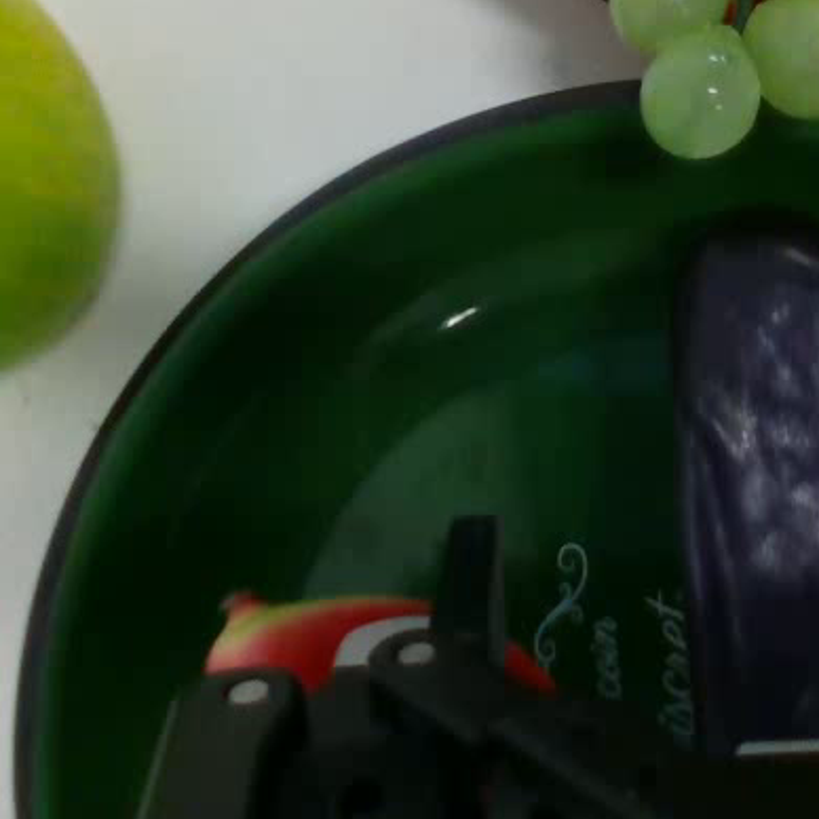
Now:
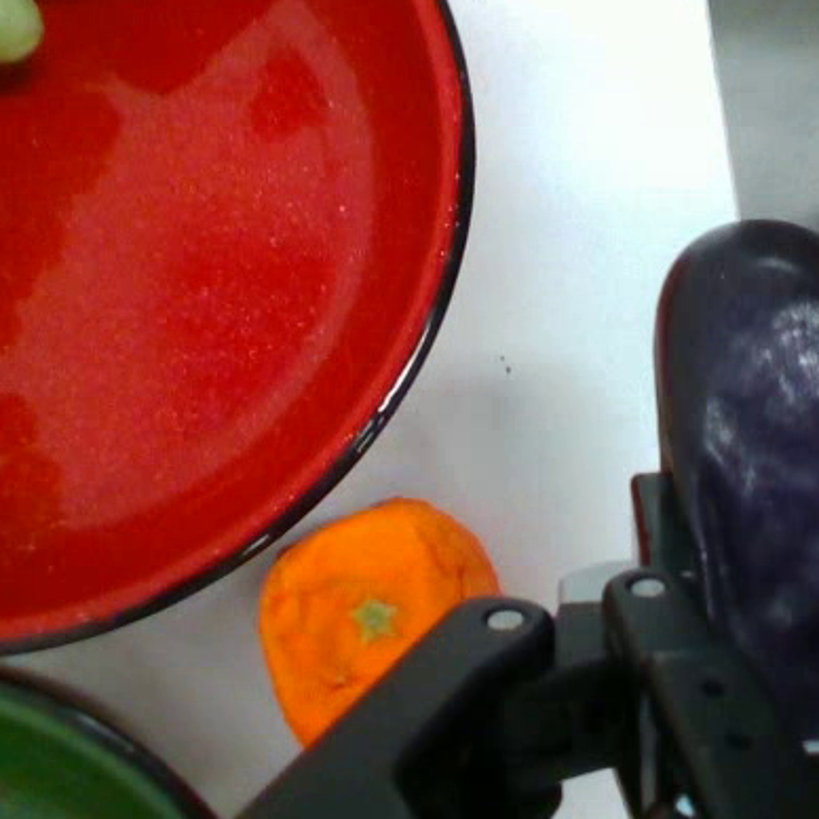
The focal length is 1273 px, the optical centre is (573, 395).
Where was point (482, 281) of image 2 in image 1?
out of view
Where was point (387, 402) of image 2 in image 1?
out of view
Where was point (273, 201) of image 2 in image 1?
out of view
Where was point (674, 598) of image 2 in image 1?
on the gripper
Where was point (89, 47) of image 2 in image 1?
out of view
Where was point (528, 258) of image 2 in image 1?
out of view
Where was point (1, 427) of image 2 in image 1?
out of view
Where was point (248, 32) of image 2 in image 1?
out of view
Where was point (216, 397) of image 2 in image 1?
out of view
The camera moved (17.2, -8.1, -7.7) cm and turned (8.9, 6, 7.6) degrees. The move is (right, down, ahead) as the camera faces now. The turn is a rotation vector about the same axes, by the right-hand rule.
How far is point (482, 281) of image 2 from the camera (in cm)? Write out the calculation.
Match in image 1: out of view, so can't triangulate
Estimated depth ≈ 34.0 cm
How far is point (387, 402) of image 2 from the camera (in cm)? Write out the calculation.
Match in image 1: out of view, so can't triangulate
Estimated depth ≈ 30.4 cm
